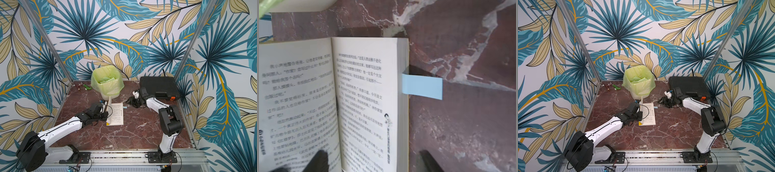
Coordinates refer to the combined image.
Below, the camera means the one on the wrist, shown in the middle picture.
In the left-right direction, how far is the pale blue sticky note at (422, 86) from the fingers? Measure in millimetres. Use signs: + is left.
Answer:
-48
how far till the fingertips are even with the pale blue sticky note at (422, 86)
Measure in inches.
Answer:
3.0
